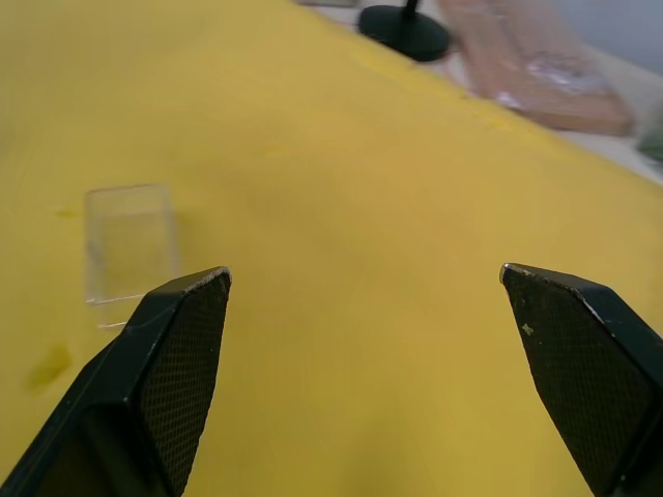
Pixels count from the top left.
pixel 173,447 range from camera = 65 mm
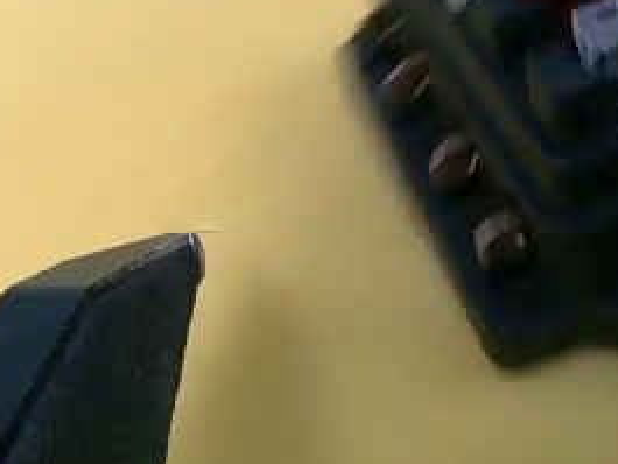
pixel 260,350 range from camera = 114 mm
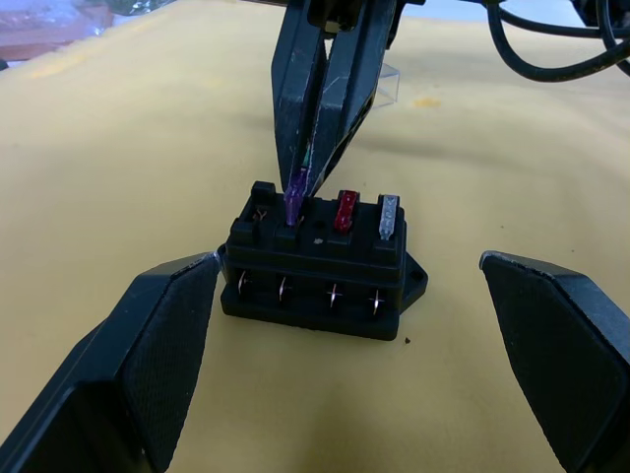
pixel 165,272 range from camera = 79 mm
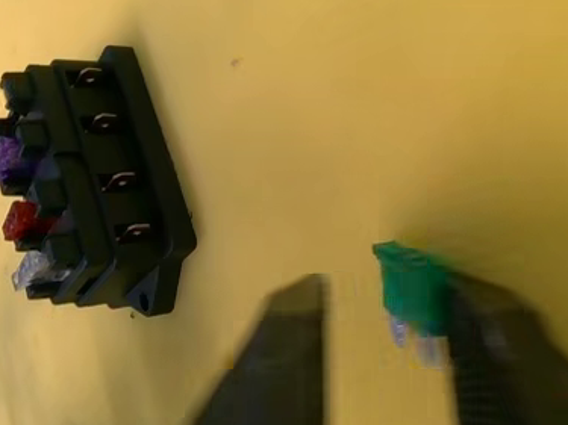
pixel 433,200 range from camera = 91 mm
